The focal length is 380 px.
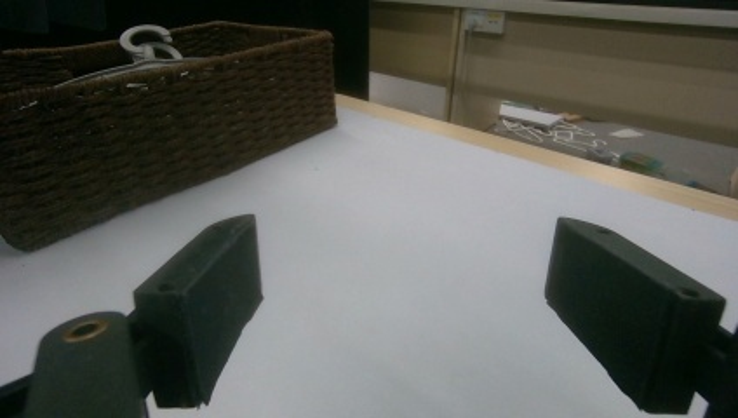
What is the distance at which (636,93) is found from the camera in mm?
1362

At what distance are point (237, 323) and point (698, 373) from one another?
9.0 centimetres

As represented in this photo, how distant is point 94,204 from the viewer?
340 millimetres

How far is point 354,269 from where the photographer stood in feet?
0.97

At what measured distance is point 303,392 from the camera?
213mm

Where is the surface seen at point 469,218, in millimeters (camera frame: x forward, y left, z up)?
(351, -94, -7)

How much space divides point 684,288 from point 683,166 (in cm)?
230.3

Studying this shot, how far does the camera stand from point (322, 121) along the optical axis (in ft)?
1.70

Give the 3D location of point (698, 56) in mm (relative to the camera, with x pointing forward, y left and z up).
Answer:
(1207, -1065, 495)

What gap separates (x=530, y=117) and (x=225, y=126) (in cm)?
226.7

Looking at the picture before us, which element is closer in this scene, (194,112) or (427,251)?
(427,251)

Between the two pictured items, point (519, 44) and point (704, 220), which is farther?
point (519, 44)

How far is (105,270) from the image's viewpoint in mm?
298

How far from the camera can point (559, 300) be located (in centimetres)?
9.7

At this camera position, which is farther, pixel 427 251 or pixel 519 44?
pixel 519 44

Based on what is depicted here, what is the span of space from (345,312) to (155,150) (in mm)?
249

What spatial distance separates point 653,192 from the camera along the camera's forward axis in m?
0.41
